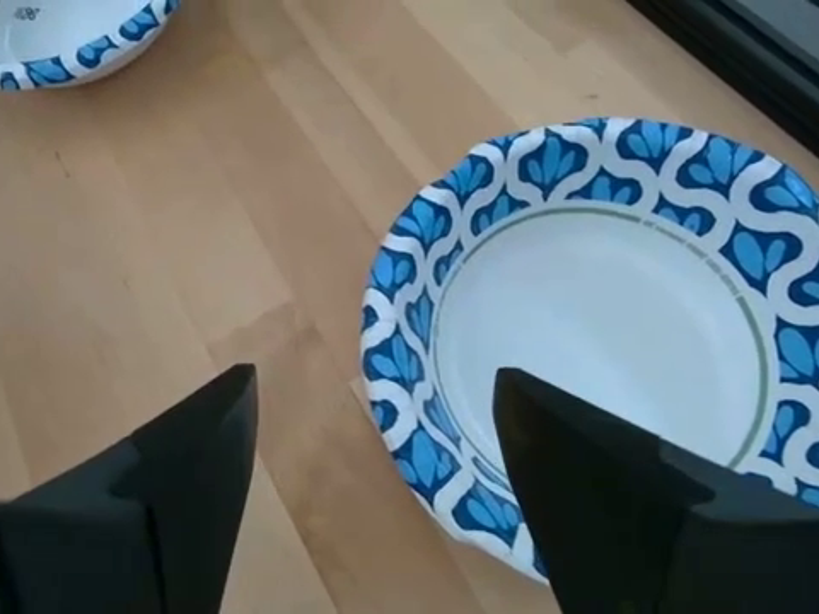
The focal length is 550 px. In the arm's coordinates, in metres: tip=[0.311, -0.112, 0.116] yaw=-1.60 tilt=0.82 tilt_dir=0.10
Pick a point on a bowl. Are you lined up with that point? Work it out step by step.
Bowl: pixel (33, 43)
Going straight down, the gripper lands at: (396, 472)
Gap right in the image ≈ -0.217 m
Gap up in the image ≈ 0.273 m
Image right, in the arm's axes = (cos(yaw), sin(yaw)) = (cos(-1.60), sin(-1.60)) = (-0.029, -1.000)
Image up, in the arm's axes = (-sin(yaw), cos(yaw)) = (1.000, -0.029)
Move = gap right × image right + gap up × image up = -0.217 × (-0.029, -1.000) + 0.273 × (1.000, -0.029) = (0.279, 0.209) m
New position = tip + move = (0.311, -0.112) + (0.279, 0.209) = (0.590, 0.097) m
Distance to move = √(0.279² + 0.209²) = 0.349 m
Lined up (within 0.02 m)? 0.349 ≥ 0.02, so no
